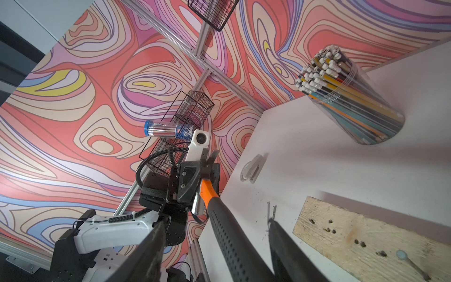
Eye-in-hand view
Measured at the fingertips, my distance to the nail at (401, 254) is 10 inches.
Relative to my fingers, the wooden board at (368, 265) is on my right.
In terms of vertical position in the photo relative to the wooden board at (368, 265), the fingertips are further up.
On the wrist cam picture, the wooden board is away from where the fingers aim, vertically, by 5 inches down.
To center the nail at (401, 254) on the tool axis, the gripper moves 9 inches right and 4 inches down.
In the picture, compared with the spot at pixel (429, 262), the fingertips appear higher.
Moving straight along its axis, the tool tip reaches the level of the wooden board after 2 inches.
